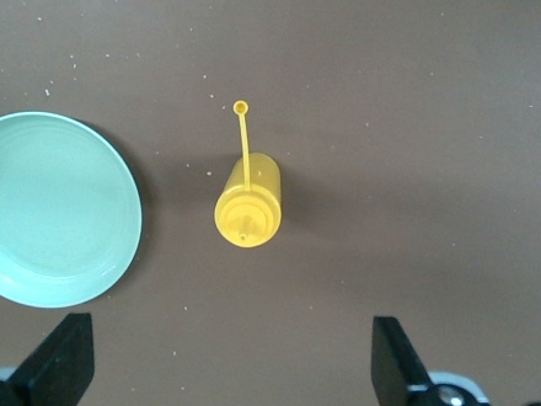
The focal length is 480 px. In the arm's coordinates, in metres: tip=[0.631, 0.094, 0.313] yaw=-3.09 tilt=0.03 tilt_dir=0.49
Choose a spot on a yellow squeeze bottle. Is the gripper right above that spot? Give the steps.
Yellow squeeze bottle: at (247, 213)
Where the gripper would land: (257, 207)
Offset right in the picture ≈ -0.007 m
Offset up in the picture ≈ -0.004 m
Picture right, in the arm's axes = (cos(yaw), sin(yaw)) = (cos(-3.09), sin(-3.09)) = (-0.999, -0.052)
Picture up, in the arm's axes = (-sin(yaw), cos(yaw)) = (0.052, -0.999)
Move = offset right × picture right + offset up × picture up = -0.007 × (-0.999, -0.052) + (-0.004) × (0.052, -0.999) = (0.007, 0.004) m
New position = tip + move = (0.631, 0.094) + (0.007, 0.004) = (0.638, 0.098) m
Length of the move = √(0.007² + 0.004²) = 0.008 m
Lined up (within 0.02 m)? 0.008 < 0.02, so yes
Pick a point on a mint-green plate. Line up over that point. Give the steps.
Mint-green plate: at (42, 212)
Where the gripper would land: (257, 207)
Offset right in the picture ≈ -0.228 m
Offset up in the picture ≈ -0.038 m
Picture right, in the arm's axes = (cos(yaw), sin(yaw)) = (cos(-3.09), sin(-3.09)) = (-0.999, -0.052)
Picture up, in the arm's axes = (-sin(yaw), cos(yaw)) = (0.052, -0.999)
Move = offset right × picture right + offset up × picture up = -0.228 × (-0.999, -0.052) + (-0.038) × (0.052, -0.999) = (0.226, 0.050) m
New position = tip + move = (0.631, 0.094) + (0.226, 0.050) = (0.857, 0.144) m
Length of the move = √(0.226² + 0.050²) = 0.231 m
Lined up before the move (within 0.02 m)? 0.231 ≥ 0.02, so no
